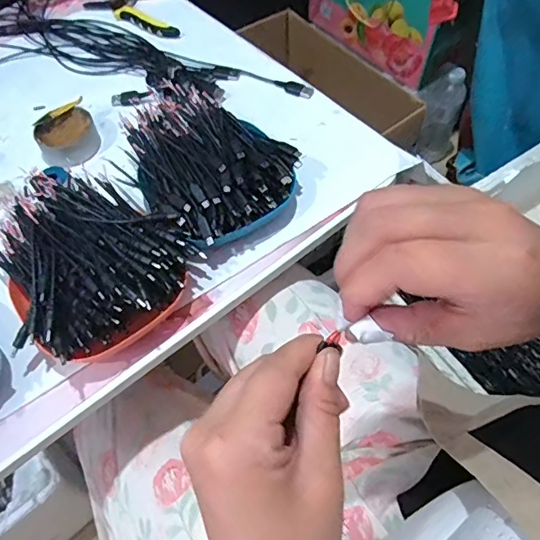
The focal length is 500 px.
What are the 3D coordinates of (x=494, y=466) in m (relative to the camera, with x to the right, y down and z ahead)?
(0.130, 0.114, 0.291)

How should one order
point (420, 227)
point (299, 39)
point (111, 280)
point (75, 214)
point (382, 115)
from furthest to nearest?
point (299, 39) > point (382, 115) > point (75, 214) > point (111, 280) > point (420, 227)

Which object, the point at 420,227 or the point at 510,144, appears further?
the point at 510,144

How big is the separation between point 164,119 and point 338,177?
0.18 metres

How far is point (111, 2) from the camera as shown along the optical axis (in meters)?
0.68

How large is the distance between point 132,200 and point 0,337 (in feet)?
0.59

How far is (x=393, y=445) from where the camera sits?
0.43m

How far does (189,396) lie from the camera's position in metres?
0.55

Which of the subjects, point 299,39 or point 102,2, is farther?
point 299,39

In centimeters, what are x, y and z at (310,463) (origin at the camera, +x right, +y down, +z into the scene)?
(1.7, 8.2, 21.1)

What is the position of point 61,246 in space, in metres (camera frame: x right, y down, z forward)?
(-0.168, -0.019, 0.393)

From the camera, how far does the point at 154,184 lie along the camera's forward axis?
45.9 cm

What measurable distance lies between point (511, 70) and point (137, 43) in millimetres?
550

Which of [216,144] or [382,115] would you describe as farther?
[382,115]

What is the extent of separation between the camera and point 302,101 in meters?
0.57

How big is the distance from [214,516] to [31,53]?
641 millimetres

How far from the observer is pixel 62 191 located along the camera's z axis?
435mm

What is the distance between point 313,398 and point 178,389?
0.36 metres

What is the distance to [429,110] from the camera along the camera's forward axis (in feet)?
3.49

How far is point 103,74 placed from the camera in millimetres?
610

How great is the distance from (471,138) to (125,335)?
728 millimetres

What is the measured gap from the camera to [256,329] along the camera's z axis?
1.573 feet

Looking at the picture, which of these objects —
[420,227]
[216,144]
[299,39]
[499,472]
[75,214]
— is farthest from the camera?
[299,39]
